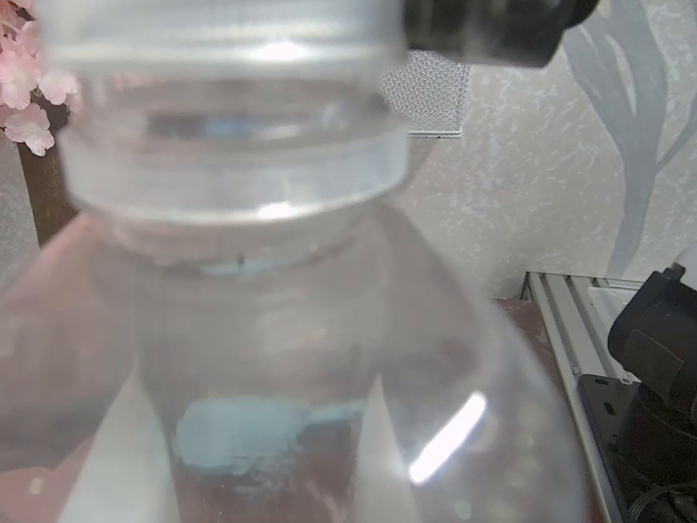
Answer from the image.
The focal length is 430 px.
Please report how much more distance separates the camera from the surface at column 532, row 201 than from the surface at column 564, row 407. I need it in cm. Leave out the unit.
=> 18
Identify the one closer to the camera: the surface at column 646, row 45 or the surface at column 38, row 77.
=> surface at column 38, row 77
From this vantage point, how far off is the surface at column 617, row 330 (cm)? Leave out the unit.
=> 36
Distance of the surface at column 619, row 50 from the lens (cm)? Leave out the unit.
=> 57
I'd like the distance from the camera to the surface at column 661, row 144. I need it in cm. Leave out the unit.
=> 60
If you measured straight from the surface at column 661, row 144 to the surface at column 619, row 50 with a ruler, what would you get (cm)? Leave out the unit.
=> 12
